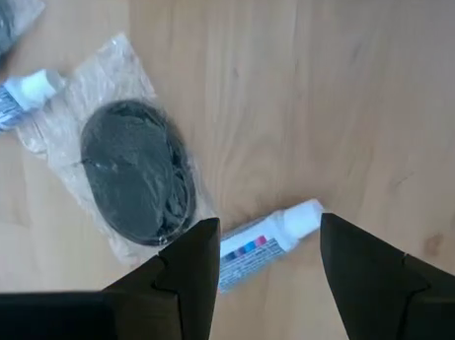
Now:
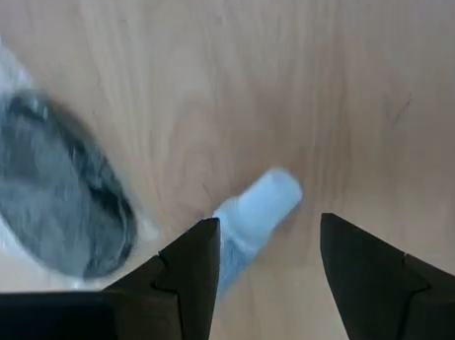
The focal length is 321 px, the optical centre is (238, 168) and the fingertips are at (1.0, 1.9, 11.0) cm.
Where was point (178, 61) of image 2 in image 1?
[265, 112]
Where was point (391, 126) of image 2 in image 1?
[391, 191]
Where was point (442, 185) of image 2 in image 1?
[414, 232]
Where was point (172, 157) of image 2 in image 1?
[240, 170]
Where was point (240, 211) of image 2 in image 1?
[284, 219]
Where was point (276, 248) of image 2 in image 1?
[302, 252]
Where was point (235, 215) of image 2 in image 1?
[280, 221]
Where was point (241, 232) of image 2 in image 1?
[283, 234]
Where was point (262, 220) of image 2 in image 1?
[298, 229]
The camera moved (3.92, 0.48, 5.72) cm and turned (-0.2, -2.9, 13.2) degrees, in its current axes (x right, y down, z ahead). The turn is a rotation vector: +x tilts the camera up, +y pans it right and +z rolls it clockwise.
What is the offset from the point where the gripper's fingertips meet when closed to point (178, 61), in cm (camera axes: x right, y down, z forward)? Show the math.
In image 1: (265, 112)
Lens distortion: small
Corrected for the turn = (265, 112) rotated by (0.2, 2.9, -13.2) degrees = (268, 104)
Disparity in x = 268 − 178 = 90 px
Pixels from centre = 268 − 238 = 30 px
Depth = (focal length × move right − pixels from centre × move ahead) ÷ disparity = (321 × 3.92 − 30 × 5.72) ÷ 90 = (1258.32 − 171.6) ÷ 90 = 1086.72 ÷ 90 = 12.1 cm
Right of the camera = (x − centre x) × depth ÷ focal length = (178 − 238) × 12.1 ÷ 321 = -2.3 cm
Down from the camera = (y − centre y) × depth ÷ focal length = (61 − 168) × 12.1 ÷ 321 = -4.0 cm
Offset = (right, down, depth) − fingertips = (-2.3, -4.0, 12.1) − (1.0, 1.9, 11.0) = (-3.3, -5.9, 1.1) cm
Between the fingers? no
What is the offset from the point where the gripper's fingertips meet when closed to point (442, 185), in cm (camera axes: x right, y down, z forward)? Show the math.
In image 1: (414, 232)
Lens distortion: small
Corrected for the turn = (414, 232) rotated by (0.2, 2.9, -13.2) degrees = (446, 188)
Disparity in x = 446 − 442 = 4 px, too small to triangulate
Estimated depth ≈ 11.4 cm
Right of the camera = (x − centre x) × depth ÷ focal length = (442 − 238) × 11.4 ÷ 321 = 7.2 cm
Down from the camera = (y − centre y) × depth ÷ focal length = (185 − 168) × 11.4 ÷ 321 = 0.6 cm
Offset = (right, down, depth) − fingertips = (7.2, 0.6, 11.4) − (1.0, 1.9, 11.0) = (6.2, -1.3, 0.4) cm
Between the fingers? no
